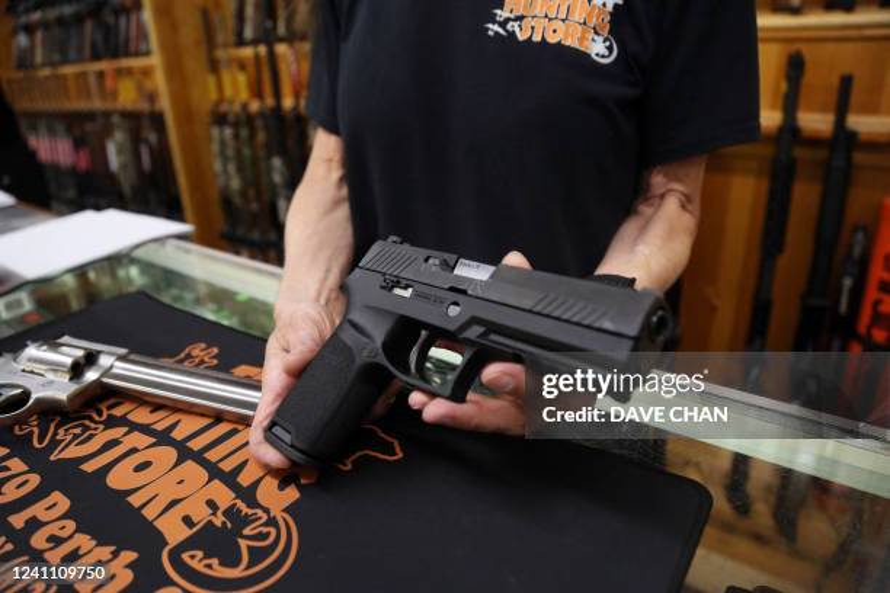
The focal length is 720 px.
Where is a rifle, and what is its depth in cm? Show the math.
Location: (820, 297)
Edge pixels: (786, 537), (847, 74)
Apparent span = √((847 − 786)² + (537 − 74)²) = 467 px
Actual span ≈ 95.0 cm
Distance from the camera = focal length × actual span / apparent span = 720 × 95.0 / 467 = 146.5 cm
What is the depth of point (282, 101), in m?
2.29
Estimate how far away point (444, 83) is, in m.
0.94
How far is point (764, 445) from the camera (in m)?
0.73
